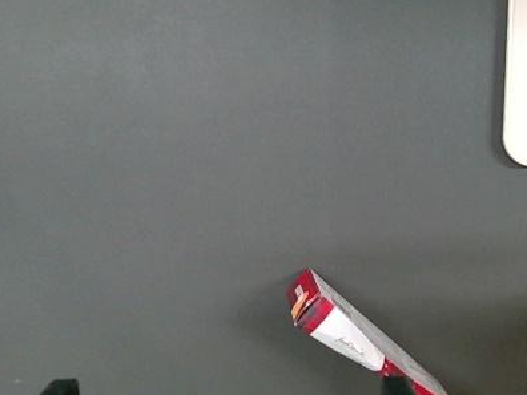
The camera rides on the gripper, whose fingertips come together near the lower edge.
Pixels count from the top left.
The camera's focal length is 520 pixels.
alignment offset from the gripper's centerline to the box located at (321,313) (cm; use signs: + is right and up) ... (6.8, -9.5)
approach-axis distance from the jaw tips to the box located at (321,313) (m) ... 0.321
